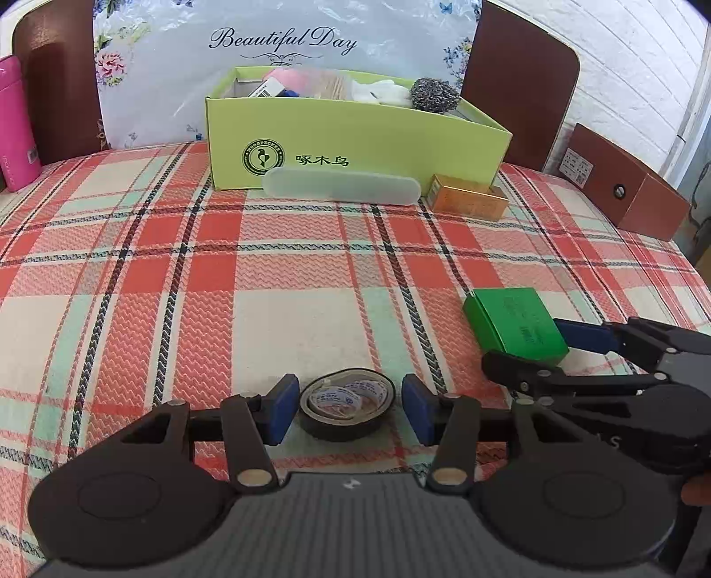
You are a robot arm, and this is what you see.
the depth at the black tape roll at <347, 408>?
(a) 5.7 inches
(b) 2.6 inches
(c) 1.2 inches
(a)
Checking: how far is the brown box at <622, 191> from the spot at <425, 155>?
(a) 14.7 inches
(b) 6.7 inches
(a)
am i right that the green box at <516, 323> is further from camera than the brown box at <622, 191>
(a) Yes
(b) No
(b)
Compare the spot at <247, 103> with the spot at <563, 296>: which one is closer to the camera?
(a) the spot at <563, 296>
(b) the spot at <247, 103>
(b)
